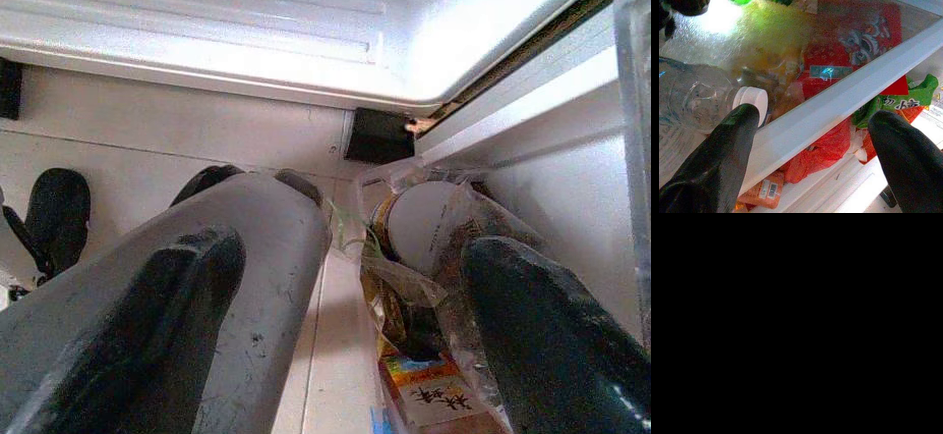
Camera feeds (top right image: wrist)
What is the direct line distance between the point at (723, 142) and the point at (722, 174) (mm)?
Approximately 11 mm.
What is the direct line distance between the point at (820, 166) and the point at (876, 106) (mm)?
Approximately 140 mm.
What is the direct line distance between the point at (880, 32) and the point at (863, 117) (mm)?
Approximately 153 mm.
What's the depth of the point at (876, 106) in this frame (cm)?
Approximately 30.3 cm.
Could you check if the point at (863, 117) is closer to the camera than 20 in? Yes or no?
Yes.
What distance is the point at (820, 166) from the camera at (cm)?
Approximately 31.3 cm.
